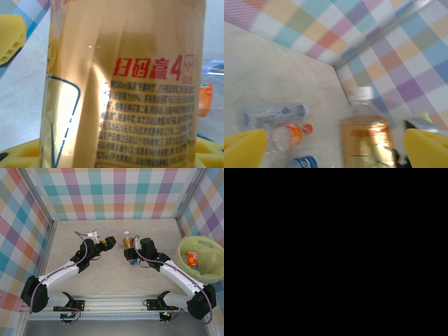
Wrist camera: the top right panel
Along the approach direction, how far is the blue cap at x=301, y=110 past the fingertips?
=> Approximately 26.0 cm
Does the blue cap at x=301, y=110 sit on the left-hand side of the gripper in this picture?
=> Yes
